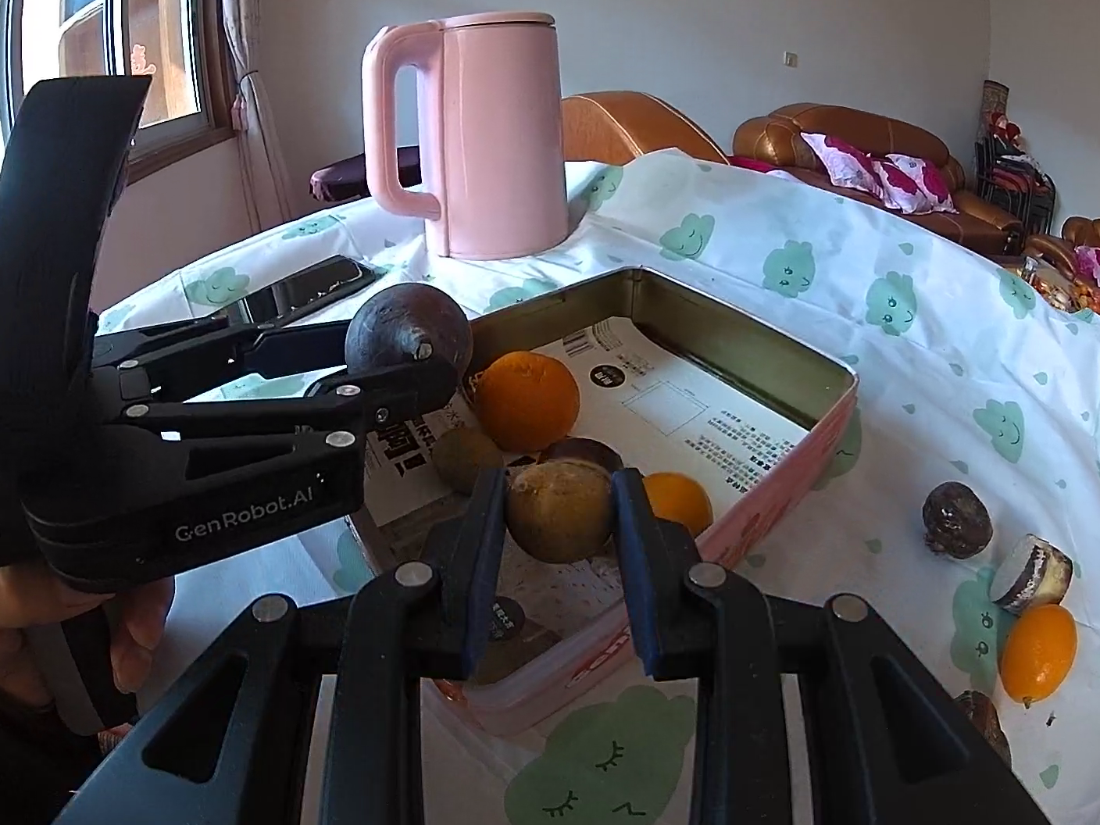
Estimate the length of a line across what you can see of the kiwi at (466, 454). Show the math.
Real size ≈ 2.7 cm
Edges: (439, 477), (488, 437)
Size in pixels = √((488 - 439)² + (477 - 437)²) = 63 px
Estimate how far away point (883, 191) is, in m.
1.965
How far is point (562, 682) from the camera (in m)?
0.105
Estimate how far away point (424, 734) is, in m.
0.111
